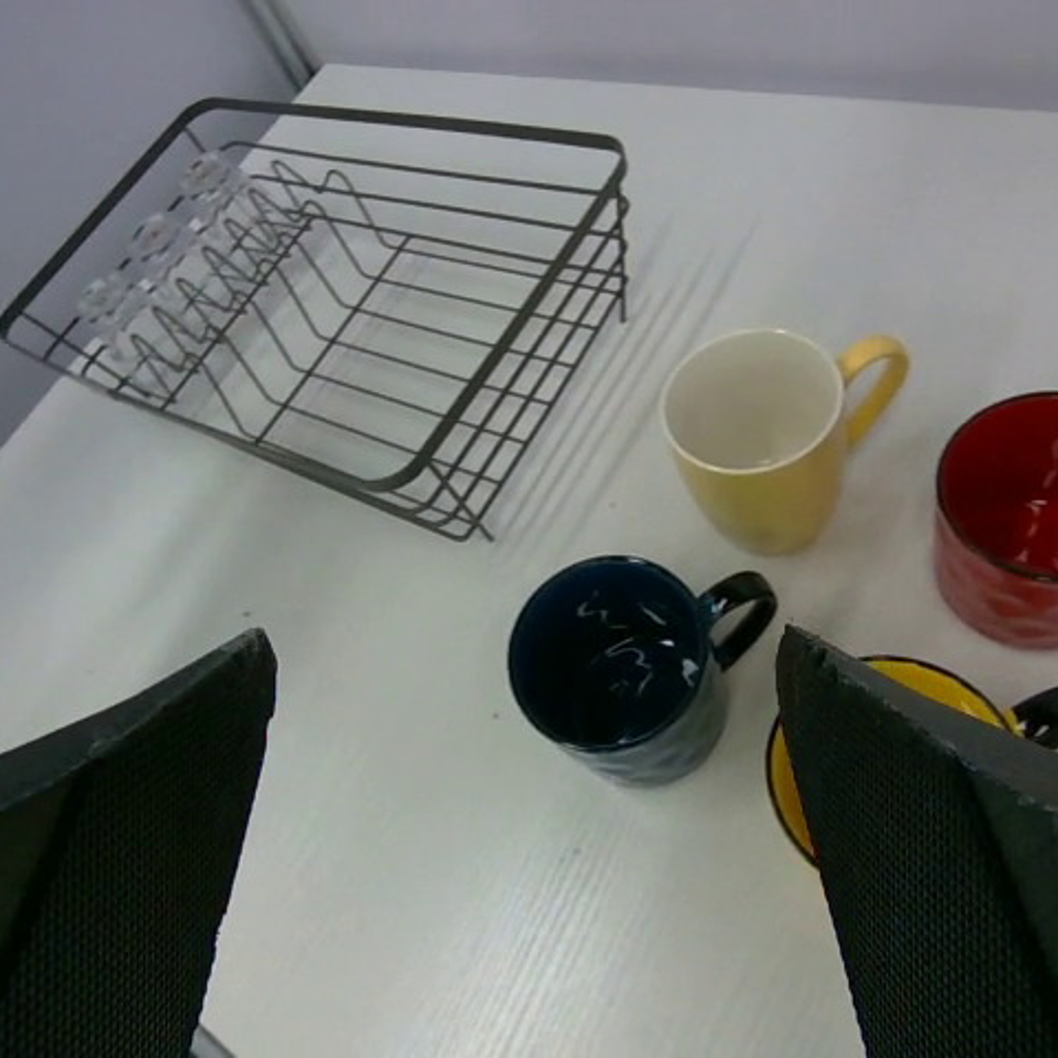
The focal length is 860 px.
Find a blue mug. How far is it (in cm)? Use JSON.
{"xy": [616, 664], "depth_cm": 43.7}
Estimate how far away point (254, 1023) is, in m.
0.42
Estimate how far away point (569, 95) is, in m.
0.70
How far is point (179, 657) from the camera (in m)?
0.55
